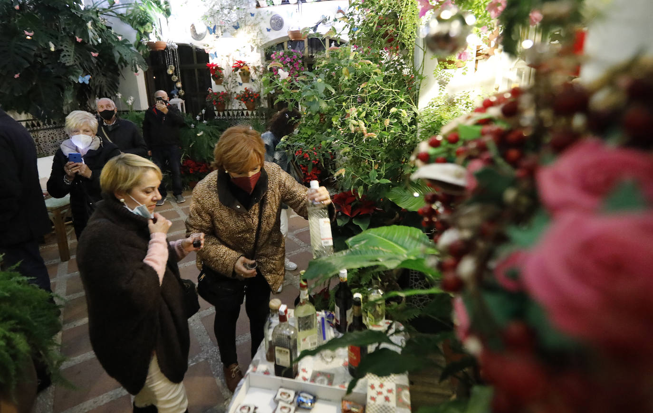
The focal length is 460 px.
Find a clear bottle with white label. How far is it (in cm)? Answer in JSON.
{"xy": [319, 226], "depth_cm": 195.7}
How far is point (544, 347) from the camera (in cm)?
56.3
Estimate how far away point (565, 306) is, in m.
0.538
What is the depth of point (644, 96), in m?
0.583
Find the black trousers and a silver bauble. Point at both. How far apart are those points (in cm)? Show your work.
Black trousers: at (233, 310), depth ≈ 224.0 cm
Silver bauble: at (447, 31), depth ≈ 81.2 cm
Gap in the image plane ≈ 104.8 cm
Depth gap = 224.0 − 81.2 = 142.8 cm
Straight-line distance = √(gap in the image plane² + depth gap²) = √(104.8² + 142.8²) = 177.1 cm
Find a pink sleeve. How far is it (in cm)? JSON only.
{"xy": [157, 254], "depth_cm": 168.8}
